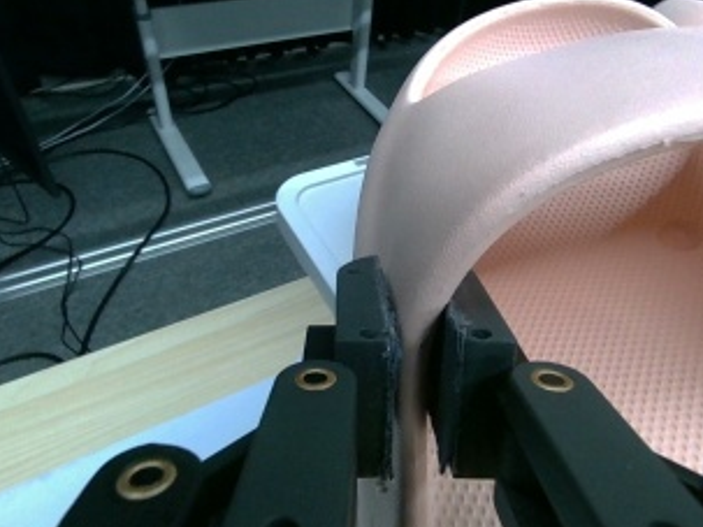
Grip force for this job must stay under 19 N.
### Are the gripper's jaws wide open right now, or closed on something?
The jaws are closed on something.

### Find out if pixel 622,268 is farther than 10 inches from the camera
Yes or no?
no

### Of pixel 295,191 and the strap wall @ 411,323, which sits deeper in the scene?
pixel 295,191

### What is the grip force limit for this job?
The grip force must stay under 19 N.

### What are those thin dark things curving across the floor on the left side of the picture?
They are black cables.

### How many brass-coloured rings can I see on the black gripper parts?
Three.

